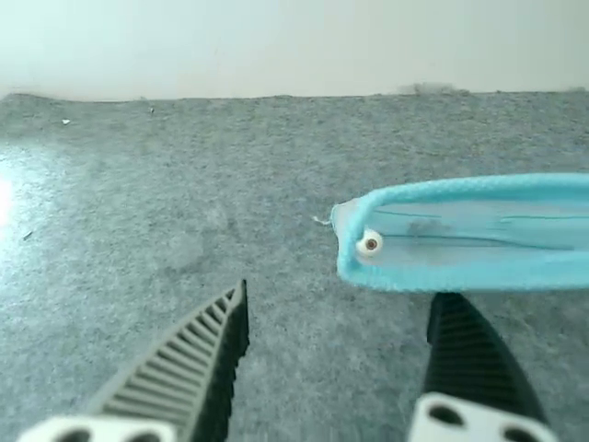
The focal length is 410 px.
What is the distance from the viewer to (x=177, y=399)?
0.081 meters

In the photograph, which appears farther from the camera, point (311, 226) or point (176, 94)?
point (176, 94)

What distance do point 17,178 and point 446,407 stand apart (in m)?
0.438

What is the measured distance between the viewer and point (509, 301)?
10.47 inches

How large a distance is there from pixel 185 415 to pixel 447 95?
42.8 centimetres

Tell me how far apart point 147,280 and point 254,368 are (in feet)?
0.351

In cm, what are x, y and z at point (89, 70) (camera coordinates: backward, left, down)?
(-46.1, 22.5, -16.8)

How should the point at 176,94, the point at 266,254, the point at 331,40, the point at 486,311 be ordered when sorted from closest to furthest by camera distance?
the point at 486,311 < the point at 266,254 < the point at 331,40 < the point at 176,94

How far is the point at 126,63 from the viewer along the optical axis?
0.450 meters

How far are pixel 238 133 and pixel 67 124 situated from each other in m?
0.194

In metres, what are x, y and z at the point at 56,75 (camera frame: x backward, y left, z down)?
(-0.470, 0.267, -0.167)

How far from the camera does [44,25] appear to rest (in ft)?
1.410

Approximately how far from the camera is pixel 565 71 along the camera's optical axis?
1.312ft

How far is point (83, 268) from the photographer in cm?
31.3

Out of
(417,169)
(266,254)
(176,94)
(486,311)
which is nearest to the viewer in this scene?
(486,311)

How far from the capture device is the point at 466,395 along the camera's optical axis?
0.079m

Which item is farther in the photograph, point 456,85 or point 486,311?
point 456,85

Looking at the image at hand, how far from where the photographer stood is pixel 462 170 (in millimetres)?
352

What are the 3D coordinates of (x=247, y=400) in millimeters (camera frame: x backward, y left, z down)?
(-237, 26, 101)

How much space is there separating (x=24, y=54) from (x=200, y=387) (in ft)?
1.687

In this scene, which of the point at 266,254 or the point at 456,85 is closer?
the point at 266,254

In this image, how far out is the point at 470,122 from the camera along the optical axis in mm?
396

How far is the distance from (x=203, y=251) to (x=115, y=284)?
6.6 centimetres
